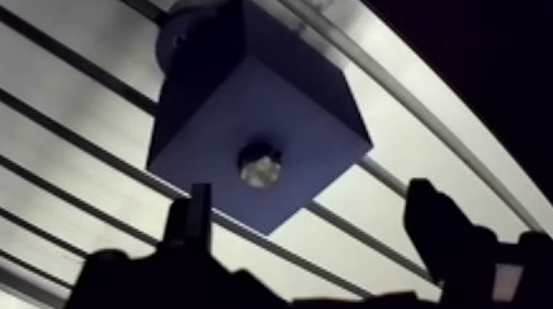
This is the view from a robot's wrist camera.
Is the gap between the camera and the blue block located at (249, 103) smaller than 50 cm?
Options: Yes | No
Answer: Yes
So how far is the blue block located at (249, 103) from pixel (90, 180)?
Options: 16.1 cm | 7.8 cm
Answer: 16.1 cm
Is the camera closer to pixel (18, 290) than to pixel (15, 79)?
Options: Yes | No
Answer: No
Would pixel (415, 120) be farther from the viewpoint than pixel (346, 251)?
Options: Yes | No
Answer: No
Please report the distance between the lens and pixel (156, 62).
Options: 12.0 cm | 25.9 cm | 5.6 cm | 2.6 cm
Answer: 25.9 cm
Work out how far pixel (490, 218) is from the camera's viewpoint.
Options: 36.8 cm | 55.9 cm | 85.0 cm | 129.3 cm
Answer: 36.8 cm
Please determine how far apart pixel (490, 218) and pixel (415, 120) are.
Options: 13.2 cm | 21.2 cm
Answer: 13.2 cm
